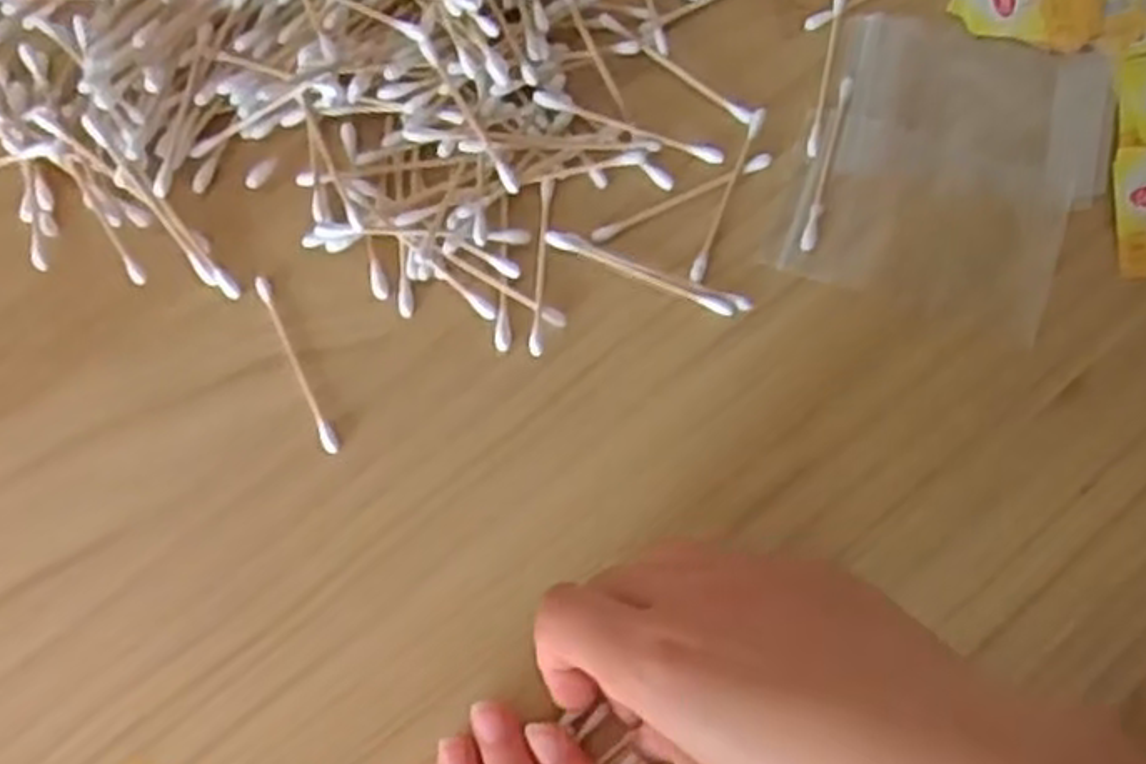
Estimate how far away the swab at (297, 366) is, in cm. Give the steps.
Endpoints: (256, 276), (334, 454)
Actual span ≈ 6.7 cm
Span in the image = √((334 - 256)² + (454 - 276)²) = 194 px
Focal length ≈ 1140 px
Depth = focal length × actual span / span in the image = 1140 × 6.7 / 194 = 39.4 cm
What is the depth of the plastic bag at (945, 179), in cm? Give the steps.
Endpoints: (1001, 40), (922, 309)
Actual span ≈ 10.3 cm
Span in the image = √((1001 - 922)² + (309 - 40)²) = 280 px
Depth = focal length × actual span / span in the image = 1140 × 10.3 / 280 = 41.9 cm
